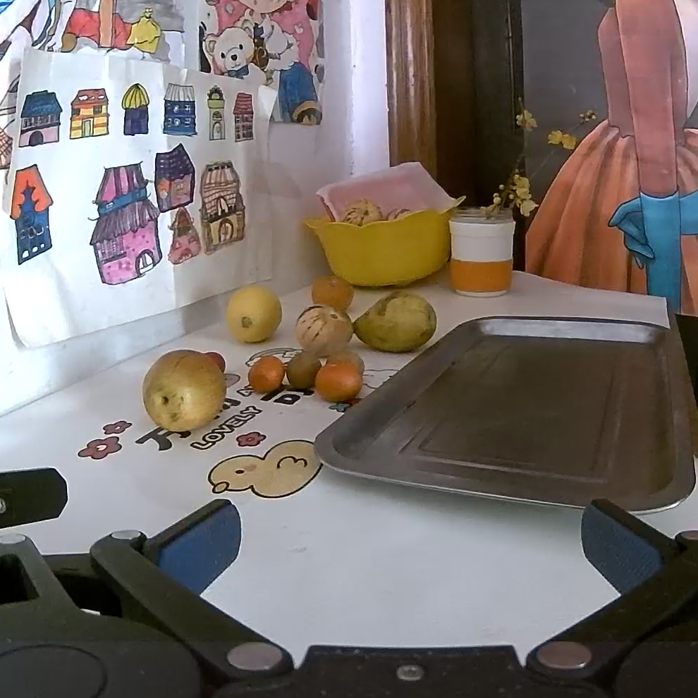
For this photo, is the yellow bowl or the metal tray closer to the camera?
metal tray
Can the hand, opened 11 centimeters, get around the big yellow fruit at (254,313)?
yes
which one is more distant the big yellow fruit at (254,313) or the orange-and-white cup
orange-and-white cup
